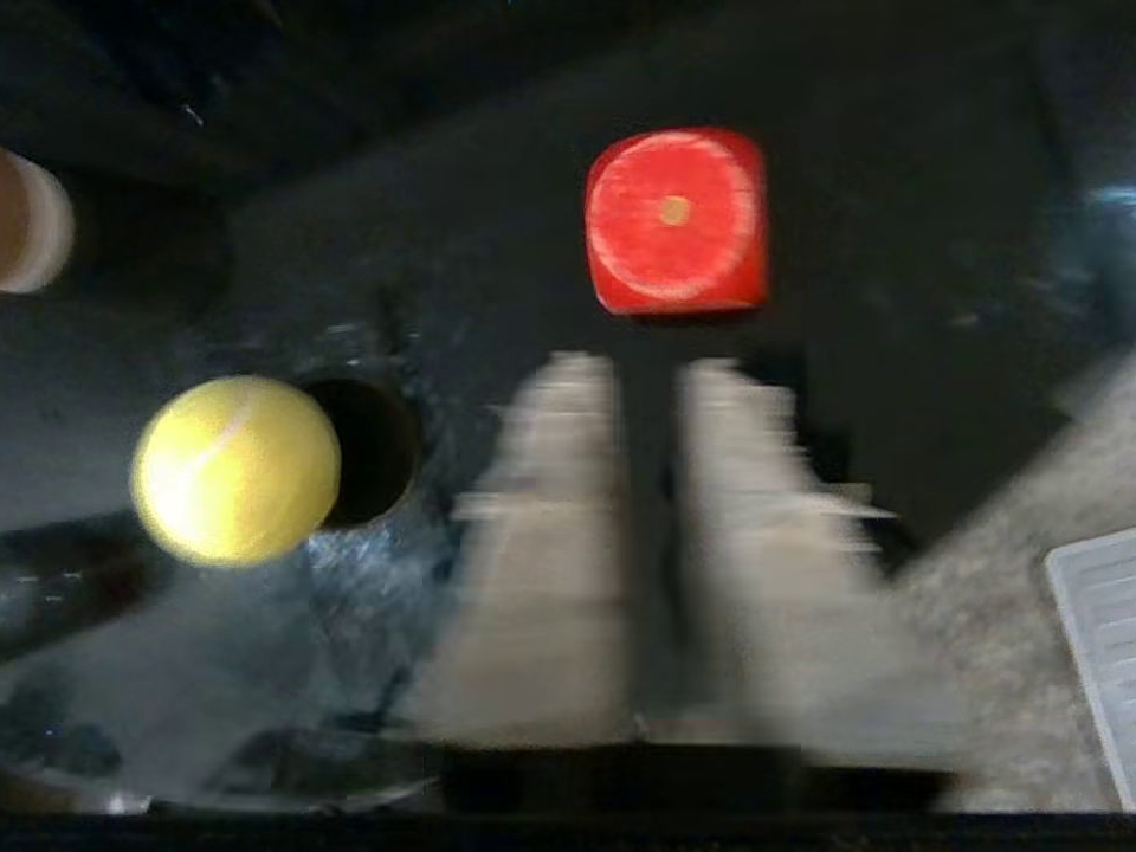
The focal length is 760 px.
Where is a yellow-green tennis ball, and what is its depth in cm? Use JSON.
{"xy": [234, 463], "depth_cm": 24.8}
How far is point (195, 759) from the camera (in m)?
0.326
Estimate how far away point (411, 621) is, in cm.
29.9
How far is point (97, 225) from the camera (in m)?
0.333
